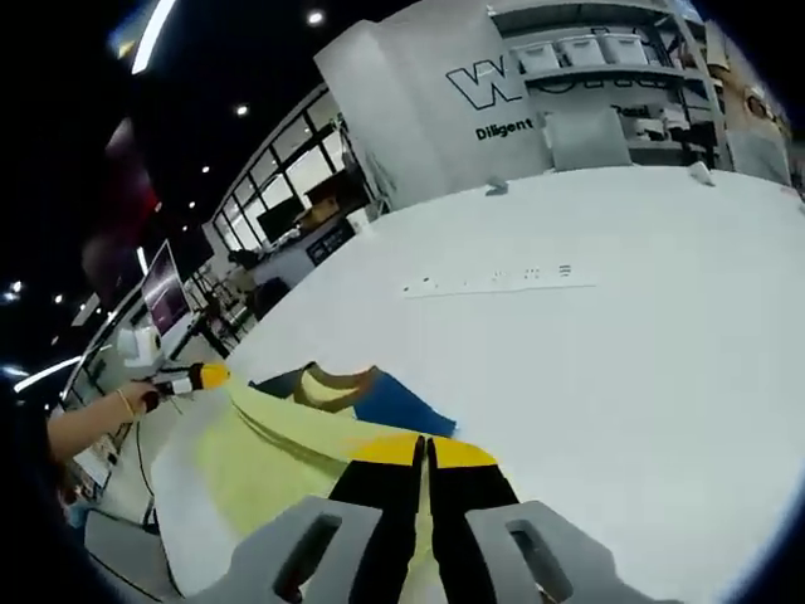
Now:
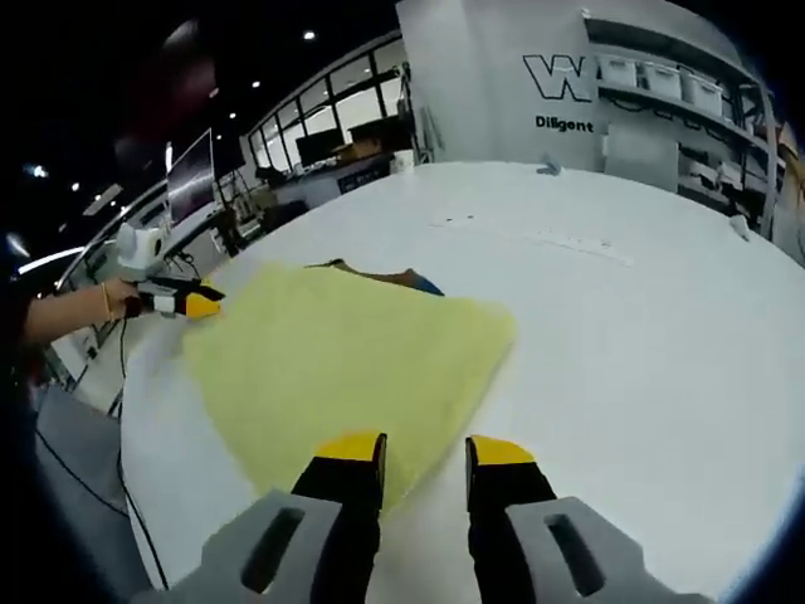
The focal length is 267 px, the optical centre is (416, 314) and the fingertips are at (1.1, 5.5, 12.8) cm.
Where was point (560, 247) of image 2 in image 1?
[521, 291]
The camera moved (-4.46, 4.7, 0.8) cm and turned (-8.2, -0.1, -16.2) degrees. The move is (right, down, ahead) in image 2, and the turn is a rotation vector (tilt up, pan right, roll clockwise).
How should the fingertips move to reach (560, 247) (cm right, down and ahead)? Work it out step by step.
Match in image 1: (521, 291)
Lens distortion: too large to triangulate
Estimated depth ≈ 28.1 cm
Right of the camera ≈ 17.4 cm
Down from the camera ≈ -8.1 cm
From the fingertips = (right, down, depth) − fingertips = (17.4, -8.1, 28.1) − (1.1, 5.5, 12.8) = (16.3, -13.6, 15.3) cm
Between the fingers? no
